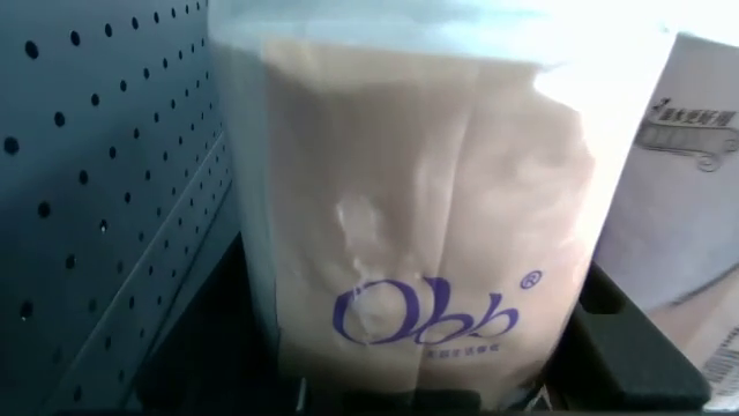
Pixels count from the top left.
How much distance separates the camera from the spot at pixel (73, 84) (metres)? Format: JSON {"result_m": 0.153}
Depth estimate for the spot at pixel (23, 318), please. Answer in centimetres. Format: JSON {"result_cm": 13.3}
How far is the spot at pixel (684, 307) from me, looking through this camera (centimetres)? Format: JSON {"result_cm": 13.6}
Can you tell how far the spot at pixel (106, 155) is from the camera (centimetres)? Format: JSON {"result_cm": 17.7}
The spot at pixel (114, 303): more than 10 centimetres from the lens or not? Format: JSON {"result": true}
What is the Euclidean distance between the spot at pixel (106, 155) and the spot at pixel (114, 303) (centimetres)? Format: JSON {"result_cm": 7.3}
